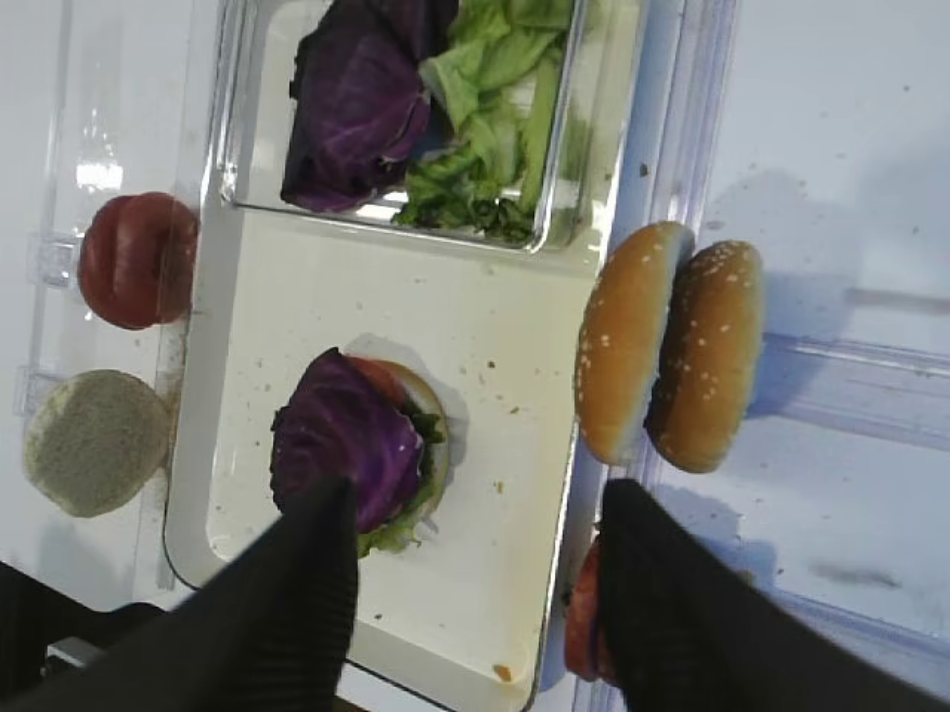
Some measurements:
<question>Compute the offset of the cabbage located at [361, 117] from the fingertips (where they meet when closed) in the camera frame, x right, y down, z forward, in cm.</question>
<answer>(-6.1, -14.5, 25.9)</answer>
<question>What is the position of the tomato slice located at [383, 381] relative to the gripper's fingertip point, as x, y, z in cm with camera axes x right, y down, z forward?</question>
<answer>(-4.9, -0.8, 25.4)</answer>
